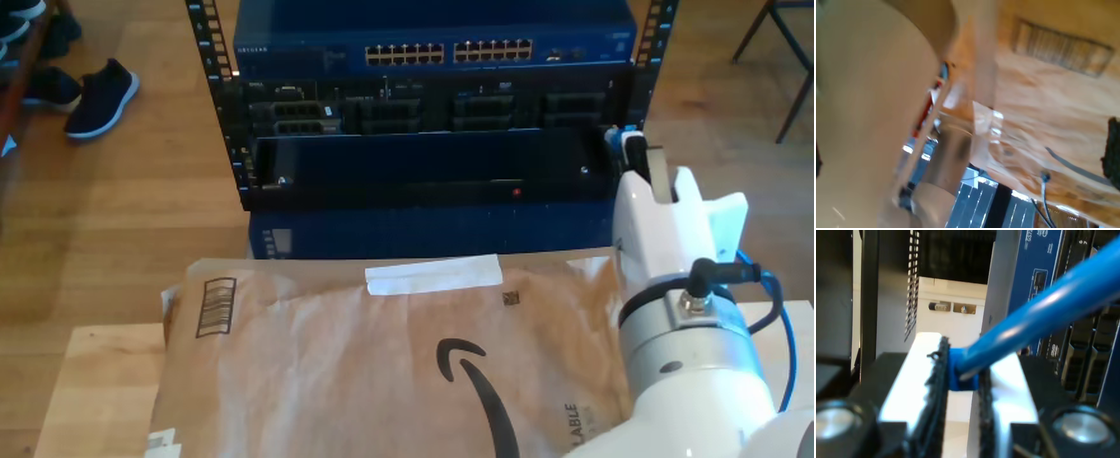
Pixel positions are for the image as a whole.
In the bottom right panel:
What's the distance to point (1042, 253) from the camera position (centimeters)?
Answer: about 33.5 centimeters
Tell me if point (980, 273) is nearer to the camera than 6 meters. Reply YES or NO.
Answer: YES
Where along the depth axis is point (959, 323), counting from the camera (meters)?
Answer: about 2.911 meters
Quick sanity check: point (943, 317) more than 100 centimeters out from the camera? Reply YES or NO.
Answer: YES
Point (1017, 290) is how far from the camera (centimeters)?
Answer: about 34.3 centimeters
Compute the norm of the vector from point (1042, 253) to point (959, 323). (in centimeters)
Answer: about 258.6 centimeters
